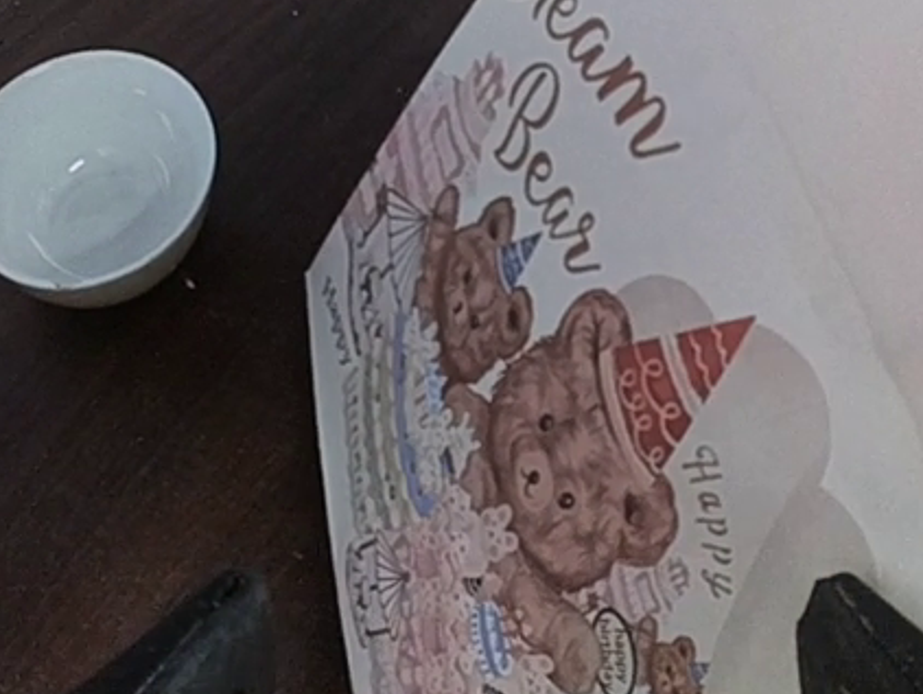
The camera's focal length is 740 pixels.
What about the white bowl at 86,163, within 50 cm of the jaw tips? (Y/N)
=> Y
